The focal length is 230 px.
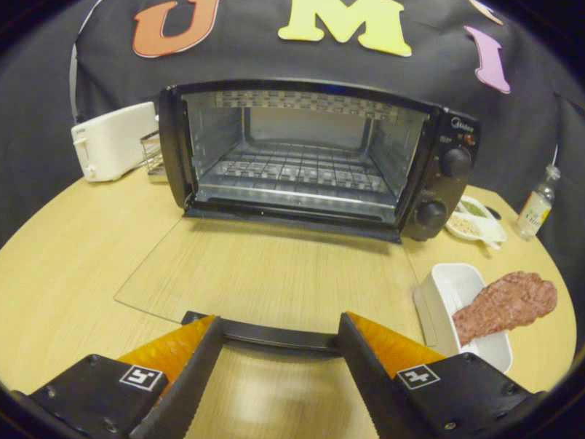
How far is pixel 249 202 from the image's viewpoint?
281 mm

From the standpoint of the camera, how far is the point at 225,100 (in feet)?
0.838

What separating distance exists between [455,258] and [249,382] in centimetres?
30.8

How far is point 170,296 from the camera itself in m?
0.194

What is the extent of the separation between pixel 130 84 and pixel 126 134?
12.42 inches

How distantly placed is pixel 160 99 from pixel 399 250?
1.158 feet

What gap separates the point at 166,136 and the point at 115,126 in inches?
10.99

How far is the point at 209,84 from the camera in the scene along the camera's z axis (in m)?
0.188

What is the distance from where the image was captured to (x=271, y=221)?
0.890 feet

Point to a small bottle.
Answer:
(538, 207)

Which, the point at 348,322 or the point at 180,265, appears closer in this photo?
the point at 348,322

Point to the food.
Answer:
[505, 303]

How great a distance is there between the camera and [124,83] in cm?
45.7

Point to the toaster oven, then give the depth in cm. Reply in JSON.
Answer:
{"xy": [319, 156], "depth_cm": 42.9}

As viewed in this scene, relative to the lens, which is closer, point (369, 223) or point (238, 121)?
point (369, 223)

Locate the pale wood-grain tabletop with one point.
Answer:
[50, 254]

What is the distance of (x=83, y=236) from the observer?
24.9 cm

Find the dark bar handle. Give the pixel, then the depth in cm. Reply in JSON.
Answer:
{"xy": [279, 338], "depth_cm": 13.2}

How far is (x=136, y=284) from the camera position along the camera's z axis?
19.9 centimetres

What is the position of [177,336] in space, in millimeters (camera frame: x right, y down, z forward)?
(-62, 73, 101)

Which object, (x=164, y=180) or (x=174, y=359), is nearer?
(x=174, y=359)

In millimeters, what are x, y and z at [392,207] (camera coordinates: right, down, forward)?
(121, -17, 266)

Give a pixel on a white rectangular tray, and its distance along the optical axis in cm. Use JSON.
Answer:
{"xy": [450, 287], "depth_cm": 20.6}
